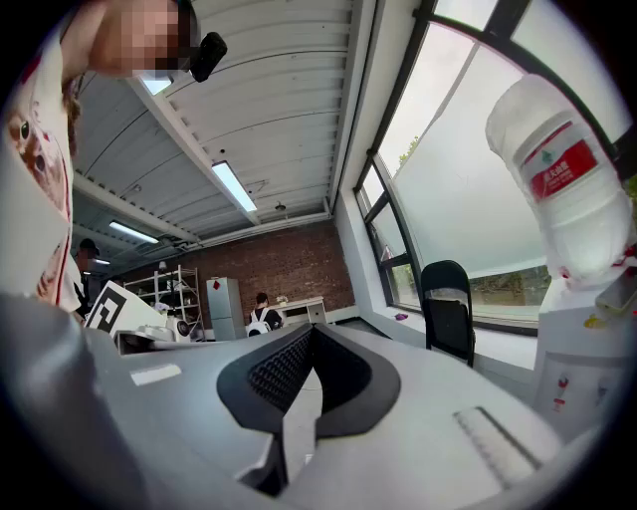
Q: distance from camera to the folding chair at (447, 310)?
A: 75.7 centimeters
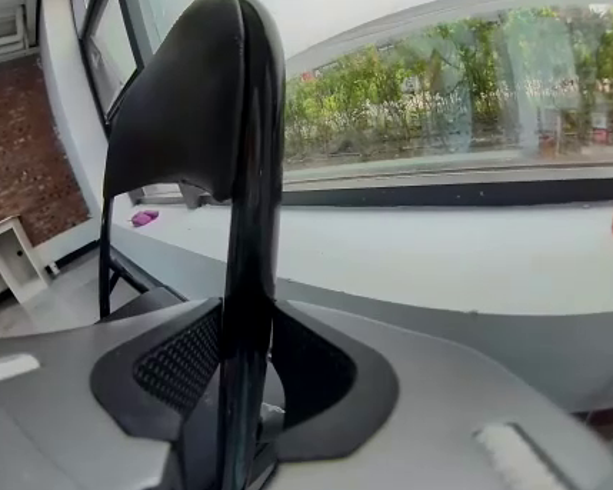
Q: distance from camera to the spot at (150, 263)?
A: 83.7 centimeters
